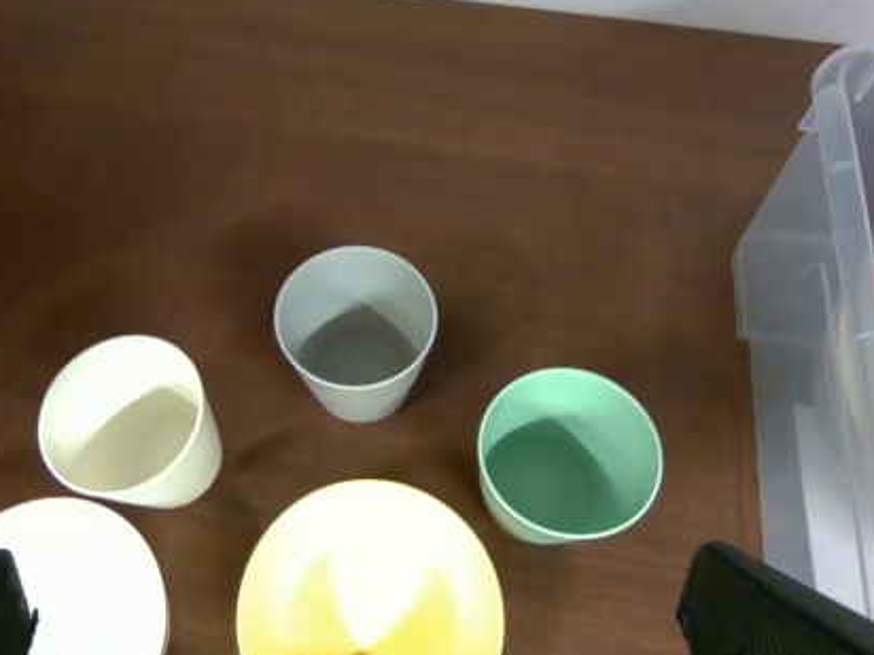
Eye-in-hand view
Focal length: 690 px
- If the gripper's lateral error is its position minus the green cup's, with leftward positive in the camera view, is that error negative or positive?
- Positive
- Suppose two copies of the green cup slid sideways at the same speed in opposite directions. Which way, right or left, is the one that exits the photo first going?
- Right
